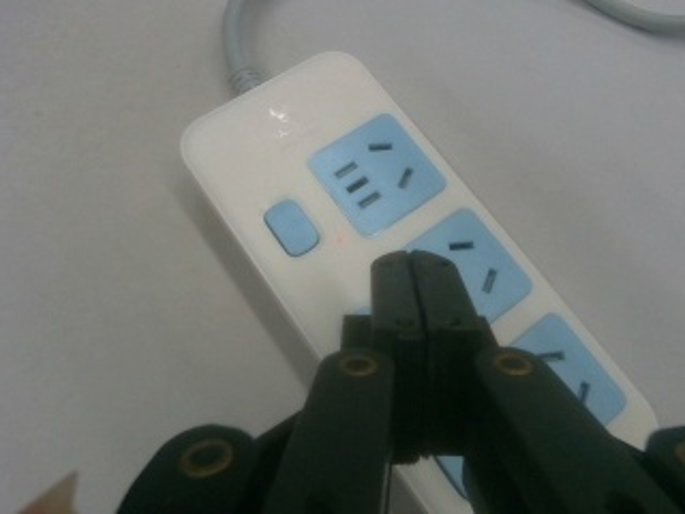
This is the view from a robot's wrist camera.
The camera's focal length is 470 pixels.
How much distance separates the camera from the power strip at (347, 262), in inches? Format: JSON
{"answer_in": 5.5}
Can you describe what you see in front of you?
A white power strip with blue socket panels and a blue switch lies on a plain, light-coloured surface, with a grey cord coming from one end. My dark gripper is in front of it, hiding part of the strip. A small bit of something tan or orange shows in the bottom left corner.
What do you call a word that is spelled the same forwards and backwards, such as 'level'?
It is called a palindrome.
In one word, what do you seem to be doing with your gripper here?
Reaching
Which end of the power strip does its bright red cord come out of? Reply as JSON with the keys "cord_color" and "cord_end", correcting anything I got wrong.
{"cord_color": "grey, not bright red", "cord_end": "the end farther from the gripper, near the top of the view"}
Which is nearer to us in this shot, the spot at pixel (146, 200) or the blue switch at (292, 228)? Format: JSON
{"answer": "blue switch at (292, 228)"}
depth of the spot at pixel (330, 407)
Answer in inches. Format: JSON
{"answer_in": 2.5}
